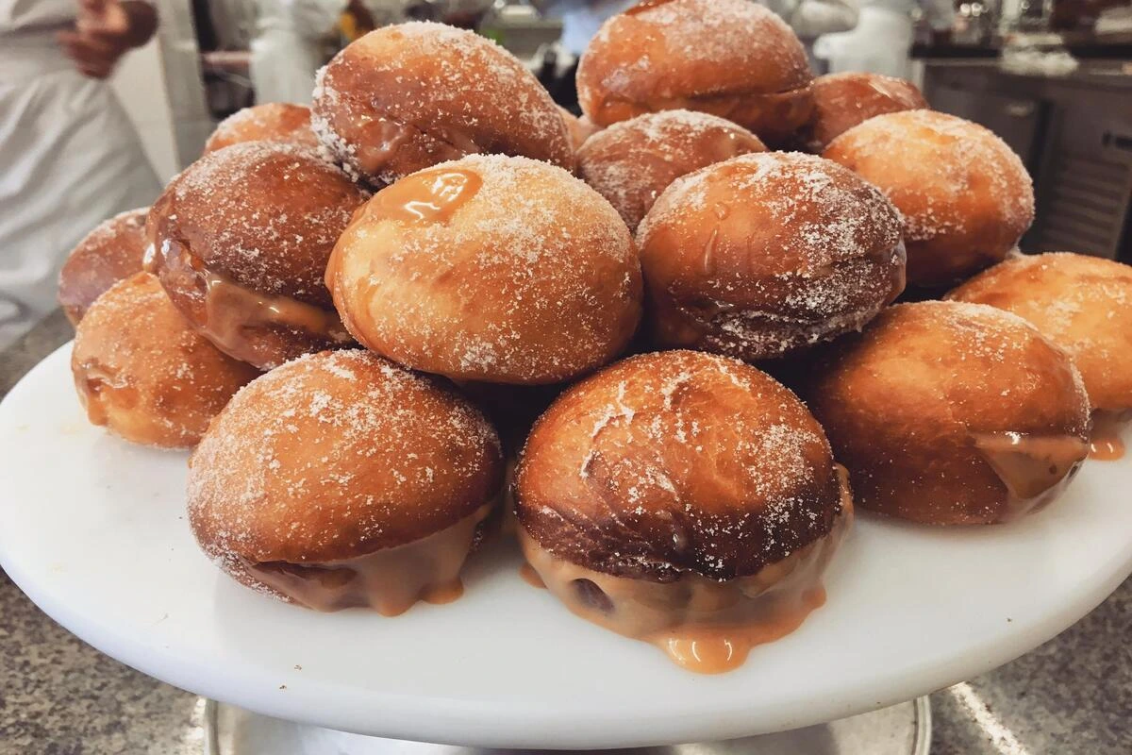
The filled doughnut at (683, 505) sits 32 cm from the camera.
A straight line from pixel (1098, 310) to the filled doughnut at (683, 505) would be 18 cm long.
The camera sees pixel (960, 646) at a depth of 32 cm.
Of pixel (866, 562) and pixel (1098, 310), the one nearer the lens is pixel (866, 562).
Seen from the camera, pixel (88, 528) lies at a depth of 38 cm.
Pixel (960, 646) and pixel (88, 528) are 25 cm apart.
